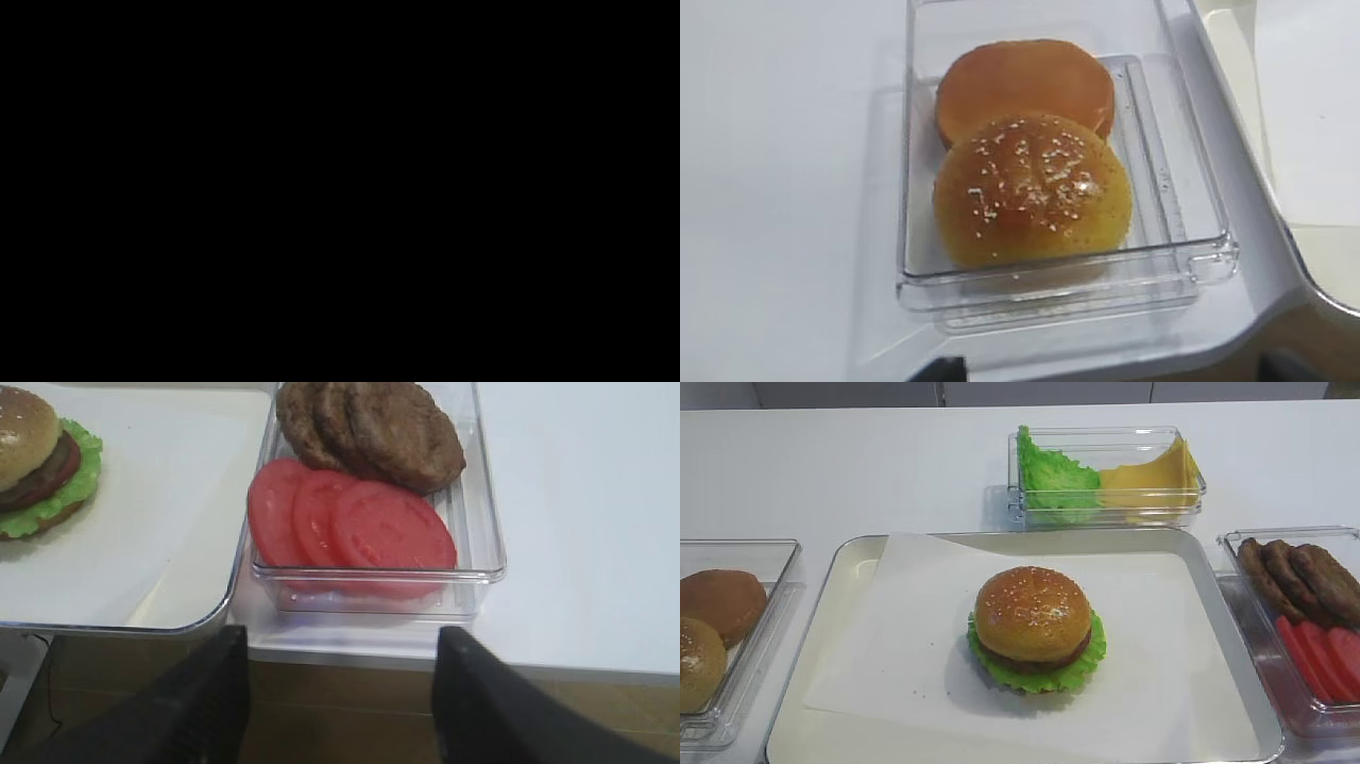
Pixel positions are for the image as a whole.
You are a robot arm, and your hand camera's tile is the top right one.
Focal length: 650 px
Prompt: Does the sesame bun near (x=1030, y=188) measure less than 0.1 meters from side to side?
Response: Yes

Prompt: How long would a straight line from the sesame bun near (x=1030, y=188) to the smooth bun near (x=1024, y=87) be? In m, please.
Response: 0.097 meters

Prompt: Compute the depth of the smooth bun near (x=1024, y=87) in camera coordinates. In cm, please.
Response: 34.6 centimeters

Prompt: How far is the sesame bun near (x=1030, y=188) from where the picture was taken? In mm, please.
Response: 273 millimeters

